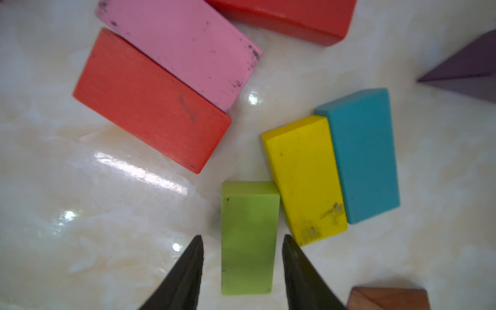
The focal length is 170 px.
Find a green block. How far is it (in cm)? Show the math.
Pixel: (250, 199)
Opposite edges: (222, 238), (276, 238)
Size in pixels = 276 - 222 = 54 px
Actual size ≈ 2.7 cm
Depth = focal length × actual size / size in pixels = 170 × 2.7 / 54 = 8.5 cm
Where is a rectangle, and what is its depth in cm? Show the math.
Pixel: (298, 144)
Opposite edges: (278, 188), (337, 172)
Size in pixels = √((337 - 278)² + (188 - 172)²) = 61 px
Actual size ≈ 3.0 cm
Depth = focal length × actual size / size in pixels = 170 × 3.0 / 61 = 8.4 cm
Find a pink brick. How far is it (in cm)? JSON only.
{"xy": [179, 31], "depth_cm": 6.6}
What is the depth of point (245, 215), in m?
0.08
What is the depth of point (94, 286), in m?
0.11
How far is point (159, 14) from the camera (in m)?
0.06
